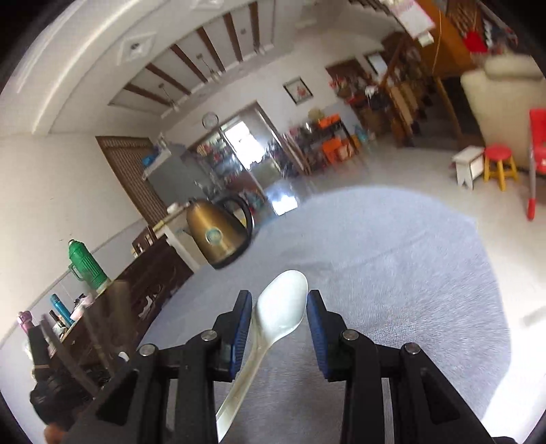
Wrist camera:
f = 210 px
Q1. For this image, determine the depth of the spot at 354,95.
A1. 3.709 m

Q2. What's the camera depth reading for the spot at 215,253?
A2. 0.612 m

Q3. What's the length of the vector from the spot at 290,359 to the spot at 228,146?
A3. 4.659 m

